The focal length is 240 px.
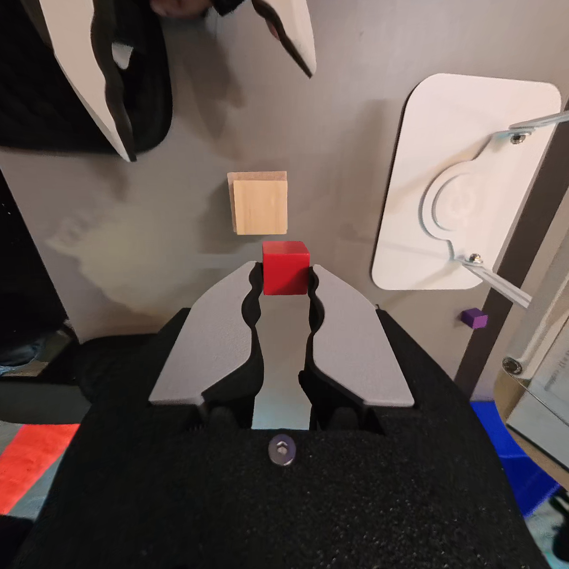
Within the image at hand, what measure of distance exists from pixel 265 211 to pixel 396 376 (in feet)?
0.476

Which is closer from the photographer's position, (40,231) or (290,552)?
(290,552)

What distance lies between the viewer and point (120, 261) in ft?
0.892

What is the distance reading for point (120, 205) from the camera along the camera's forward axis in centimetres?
24.7

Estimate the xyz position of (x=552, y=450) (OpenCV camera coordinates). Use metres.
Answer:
(0.191, 0.118, 0.170)

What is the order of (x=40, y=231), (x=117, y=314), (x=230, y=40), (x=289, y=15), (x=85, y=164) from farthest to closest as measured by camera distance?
1. (x=117, y=314)
2. (x=40, y=231)
3. (x=85, y=164)
4. (x=230, y=40)
5. (x=289, y=15)

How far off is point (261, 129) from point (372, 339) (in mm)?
233

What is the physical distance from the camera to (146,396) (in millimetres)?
63

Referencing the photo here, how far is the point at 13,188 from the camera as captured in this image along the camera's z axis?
231mm

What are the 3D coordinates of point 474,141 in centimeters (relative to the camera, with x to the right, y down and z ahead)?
(20.0, -15.1, 25.2)

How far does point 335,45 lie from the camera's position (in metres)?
0.211

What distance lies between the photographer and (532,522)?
2516 mm

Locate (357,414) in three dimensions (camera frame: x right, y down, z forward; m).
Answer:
(0.019, 0.034, 0.063)

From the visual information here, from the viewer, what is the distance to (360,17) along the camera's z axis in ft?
0.670

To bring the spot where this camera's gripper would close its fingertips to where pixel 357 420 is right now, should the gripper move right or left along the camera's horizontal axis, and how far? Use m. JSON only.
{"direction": "right", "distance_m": 0.018}

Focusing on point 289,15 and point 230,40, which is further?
point 230,40

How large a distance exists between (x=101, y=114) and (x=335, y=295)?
171mm

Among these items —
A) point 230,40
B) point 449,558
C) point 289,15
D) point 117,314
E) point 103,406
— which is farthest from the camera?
point 117,314

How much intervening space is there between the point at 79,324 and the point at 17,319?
8.7 centimetres

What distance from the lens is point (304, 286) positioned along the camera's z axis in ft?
0.444

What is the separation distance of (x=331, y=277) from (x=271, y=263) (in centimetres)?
3.3

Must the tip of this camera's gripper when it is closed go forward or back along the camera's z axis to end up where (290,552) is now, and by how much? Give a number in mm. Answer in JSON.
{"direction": "back", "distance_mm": 106}

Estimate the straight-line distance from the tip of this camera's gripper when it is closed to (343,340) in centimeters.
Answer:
7.2

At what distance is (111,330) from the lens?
1.011 feet

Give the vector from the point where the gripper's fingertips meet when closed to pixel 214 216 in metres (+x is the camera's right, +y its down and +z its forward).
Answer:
(-0.077, -0.065, 0.118)

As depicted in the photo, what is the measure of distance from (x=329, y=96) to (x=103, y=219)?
0.259 meters
